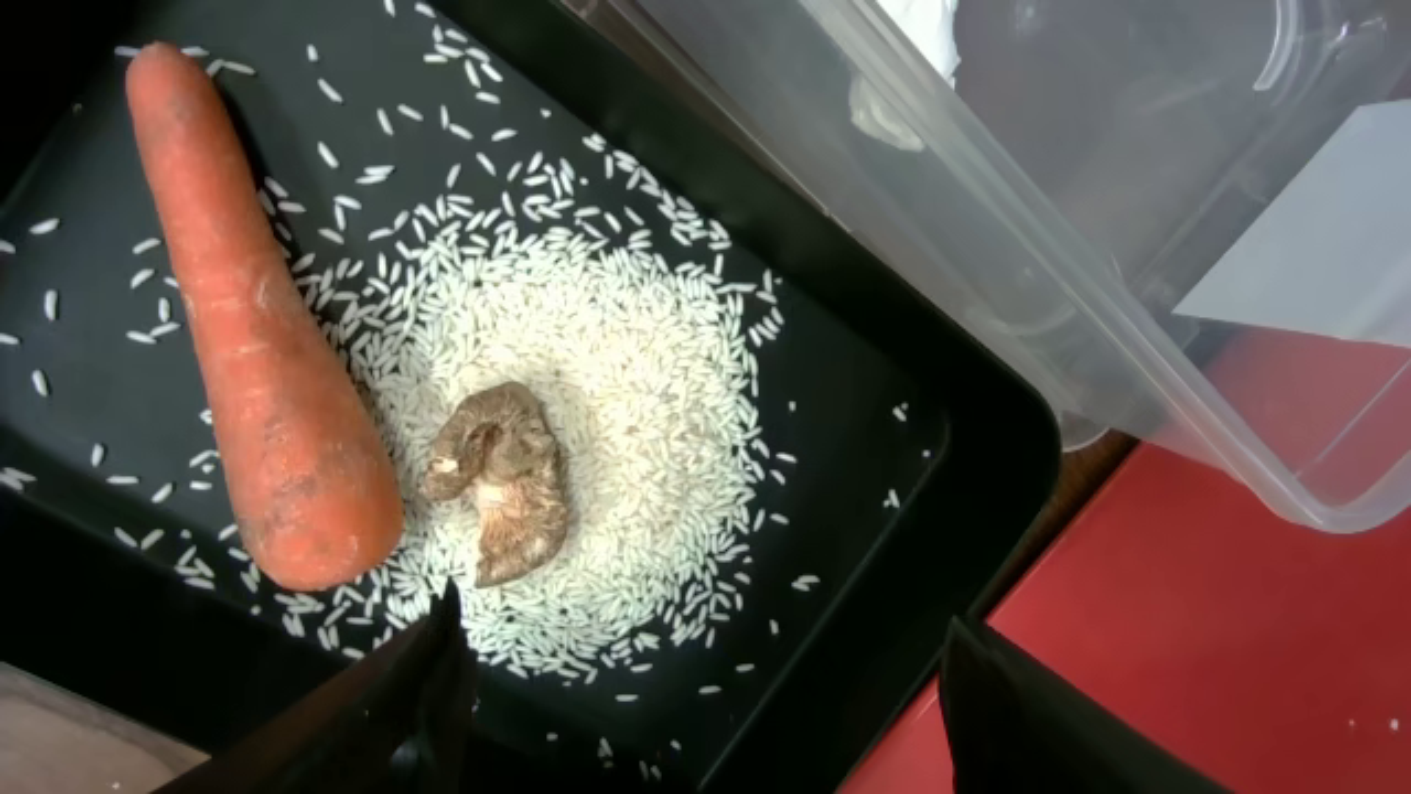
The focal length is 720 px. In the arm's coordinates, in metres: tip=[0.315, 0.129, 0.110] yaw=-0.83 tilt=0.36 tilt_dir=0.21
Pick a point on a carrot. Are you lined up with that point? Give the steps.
Carrot: at (311, 477)
Where the gripper would land: (628, 458)
Error right in the image ≈ -0.074 m
Error up in the image ≈ 0.005 m, after correcting for the viewing angle (in raw pixels, the point is below the landing spot)
Image right, in the arm's axes = (cos(yaw), sin(yaw)) = (cos(-0.83), sin(-0.83)) = (0.675, -0.738)
Image up, in the arm's axes = (-sin(yaw), cos(yaw)) = (0.738, 0.675)
Move = error right × image right + error up × image up = -0.074 × (0.675, -0.738) + 0.005 × (0.738, 0.675) = (-0.046, 0.058) m
Target = tip + move = (0.315, 0.129) + (-0.046, 0.058) = (0.269, 0.187) m
Length of the move = √((-0.046)² + 0.058²) = 0.074 m
Lined up (within 0.02 m)? 0.074 ≥ 0.02, so no
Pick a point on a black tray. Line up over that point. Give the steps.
Black tray: at (155, 647)
Where the gripper would land: (628, 458)
Error right in the image ≈ -0.117 m
Error up in the image ≈ -0.039 m
Image right, in the arm's axes = (cos(yaw), sin(yaw)) = (cos(-0.83), sin(-0.83)) = (0.675, -0.738)
Image up, in the arm's axes = (-sin(yaw), cos(yaw)) = (0.738, 0.675)
Move = error right × image right + error up × image up = -0.117 × (0.675, -0.738) + (-0.039) × (0.738, 0.675) = (-0.108, 0.060) m
Target = tip + move = (0.315, 0.129) + (-0.108, 0.060) = (0.207, 0.189) m
Length of the move = √((-0.108)² + 0.060²) = 0.124 m
Lined up already (within 0.02 m)? 0.124 ≥ 0.02, so no
